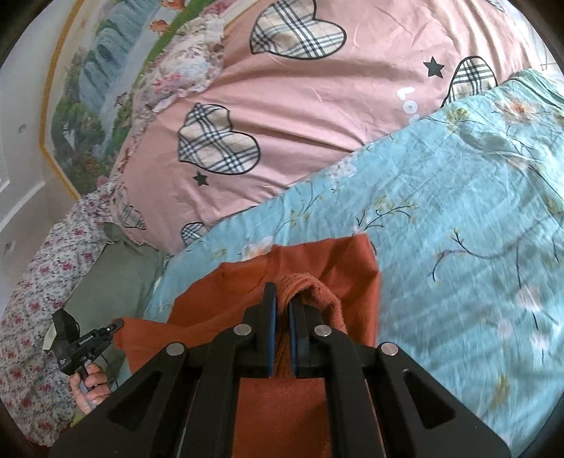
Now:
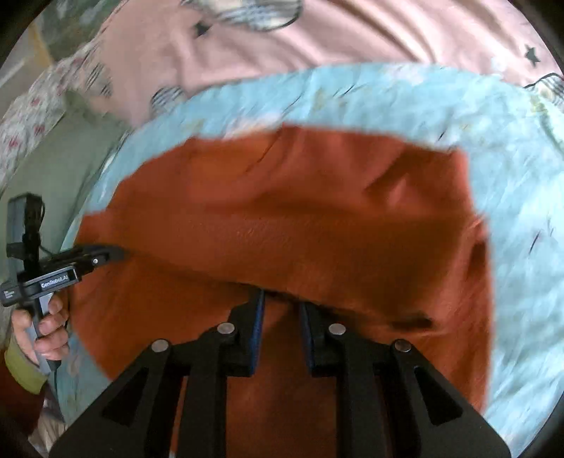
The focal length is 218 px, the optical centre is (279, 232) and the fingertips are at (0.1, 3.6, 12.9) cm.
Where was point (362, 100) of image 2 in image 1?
[318, 209]
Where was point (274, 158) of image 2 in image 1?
[271, 272]
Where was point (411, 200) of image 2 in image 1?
[340, 279]
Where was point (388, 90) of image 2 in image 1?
[334, 191]
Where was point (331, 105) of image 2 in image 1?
[300, 219]
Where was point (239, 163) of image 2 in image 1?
[254, 278]
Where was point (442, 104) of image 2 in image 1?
[369, 185]
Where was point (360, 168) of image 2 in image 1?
[314, 268]
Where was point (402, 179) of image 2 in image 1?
[334, 266]
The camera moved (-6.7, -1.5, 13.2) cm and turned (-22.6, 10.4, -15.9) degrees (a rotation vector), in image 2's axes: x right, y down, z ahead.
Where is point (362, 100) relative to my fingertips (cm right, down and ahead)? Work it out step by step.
In image 1: (318, 209)
Lens distortion: too large to triangulate
Estimated depth ≈ 21.0 cm
Right of the camera ≈ 9.9 cm
Down from the camera ≈ -15.7 cm
Offset = (right, down, depth) - fingertips = (9.9, -15.7, 21.0) - (0.1, 3.6, 12.9) = (9.8, -19.3, 8.1) cm
Would closing now pinch that exact spot? no
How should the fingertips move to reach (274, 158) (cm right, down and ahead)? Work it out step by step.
In image 1: (271, 272)
Lens distortion: small
Corrected for the turn = (271, 272) rotated by (22.6, -10.4, 15.9) degrees = (232, 176)
Disparity in x = 232 - 274 = -42 px
Pixels from centre = 232 - 279 = -47 px
Depth = (focal length × move right - pixels from centre × move ahead) / disparity = (218 × (-6.7) - (-47) × 13.2) / (-42) = (-1460.6 - (-620.4)) / (-42) = -840.2 / (-42) = 20.0 cm
Right of the camera ≈ -0.5 cm
Down from the camera ≈ -7.2 cm
Offset = (right, down, depth) - fingertips = (-0.5, -7.2, 20.0) - (0.1, 3.6, 12.9) = (-0.6, -10.8, 7.1) cm
Would closing now pinch that exact spot? no
